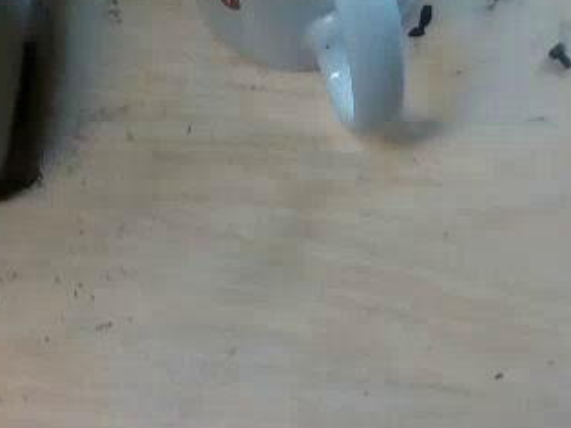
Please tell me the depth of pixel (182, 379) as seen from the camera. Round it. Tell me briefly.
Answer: 0.35 m from the camera.
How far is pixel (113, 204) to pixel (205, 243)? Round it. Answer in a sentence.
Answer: I'd say 0.04 m.
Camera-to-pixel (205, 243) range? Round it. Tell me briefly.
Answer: About 0.37 m from the camera.
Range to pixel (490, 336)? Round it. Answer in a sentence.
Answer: It's 0.35 m away.
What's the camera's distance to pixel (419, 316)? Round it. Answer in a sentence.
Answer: The depth is 0.35 m.
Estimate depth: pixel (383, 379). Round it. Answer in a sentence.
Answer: The camera is 0.34 m from pixel (383, 379).
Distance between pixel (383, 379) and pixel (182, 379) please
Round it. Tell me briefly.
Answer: roughly 0.06 m
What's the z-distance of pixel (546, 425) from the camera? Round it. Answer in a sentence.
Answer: I'd estimate 0.33 m.
